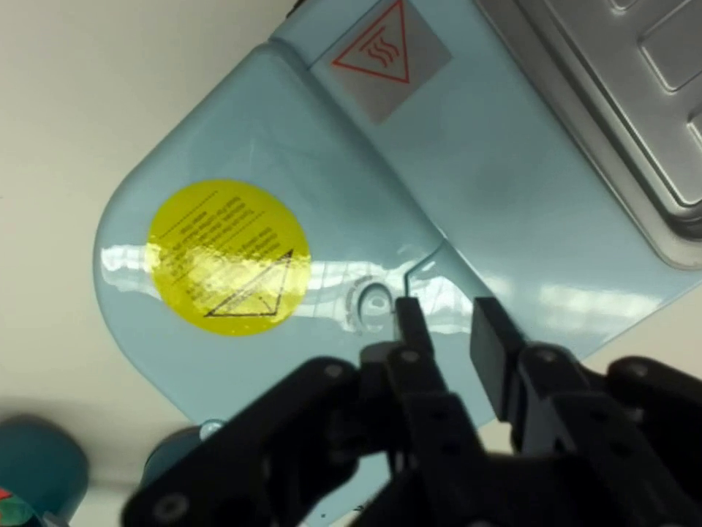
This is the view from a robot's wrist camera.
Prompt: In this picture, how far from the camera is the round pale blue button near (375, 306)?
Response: 0.214 metres

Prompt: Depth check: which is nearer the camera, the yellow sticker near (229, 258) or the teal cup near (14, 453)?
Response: the yellow sticker

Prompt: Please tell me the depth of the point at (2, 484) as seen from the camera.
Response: 0.437 metres

